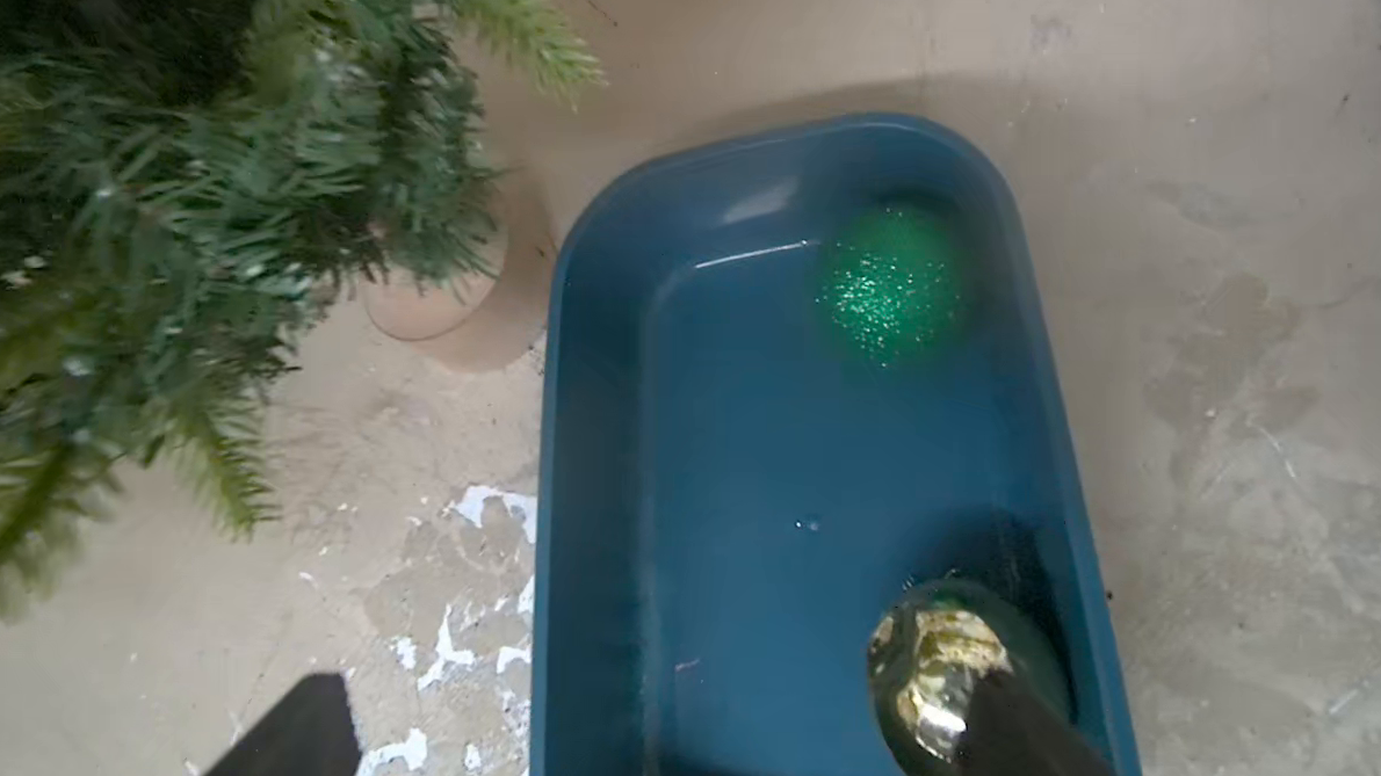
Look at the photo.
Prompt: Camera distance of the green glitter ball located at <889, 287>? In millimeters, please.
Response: 276 millimeters

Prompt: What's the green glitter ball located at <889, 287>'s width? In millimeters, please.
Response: 54 millimeters

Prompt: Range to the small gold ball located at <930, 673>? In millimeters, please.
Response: 224 millimeters

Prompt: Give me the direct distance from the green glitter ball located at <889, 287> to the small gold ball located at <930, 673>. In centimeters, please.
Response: 11.5 centimeters

